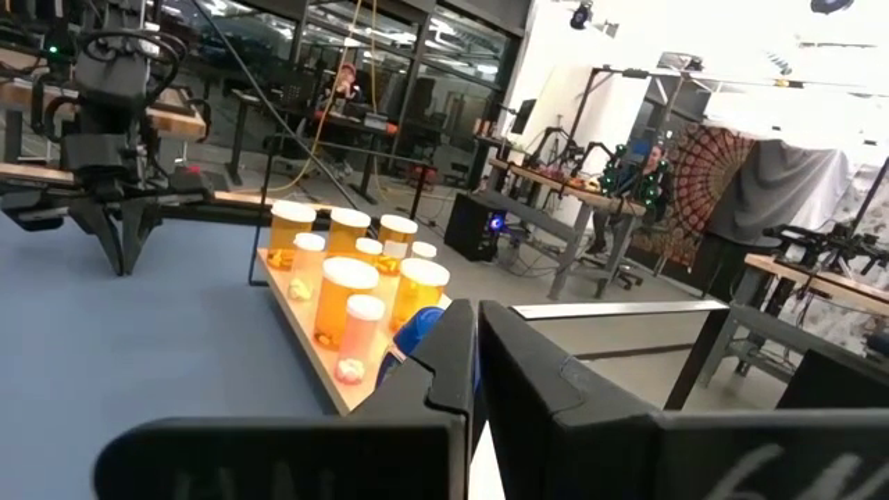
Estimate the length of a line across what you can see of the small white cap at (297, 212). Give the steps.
Actual size ~ 4.8 cm
Edge pixels: (272, 205), (315, 218)
Size in pixels = sqrt((315 - 272)**2 + (218 - 205)**2) = 45 px
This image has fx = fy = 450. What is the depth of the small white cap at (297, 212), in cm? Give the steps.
Distance from the camera = focal length * actual size / size in pixels = 450 * 4.8 / 45 = 48.0 cm
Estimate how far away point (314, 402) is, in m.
0.362
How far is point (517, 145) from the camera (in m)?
3.900
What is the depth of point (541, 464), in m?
0.065
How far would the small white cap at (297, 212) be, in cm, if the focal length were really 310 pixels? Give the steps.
Distance from the camera = focal length * actual size / size in pixels = 310 * 4.8 / 45 = 33.1 cm
